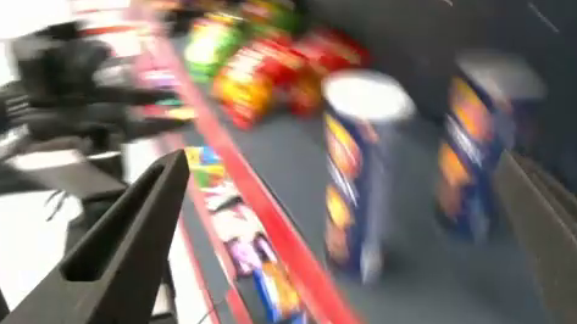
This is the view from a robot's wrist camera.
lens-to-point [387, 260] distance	45 cm
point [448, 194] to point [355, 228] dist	16 cm
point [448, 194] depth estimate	47 cm
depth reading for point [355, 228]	38 cm
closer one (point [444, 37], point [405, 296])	point [405, 296]
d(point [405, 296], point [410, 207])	15 cm
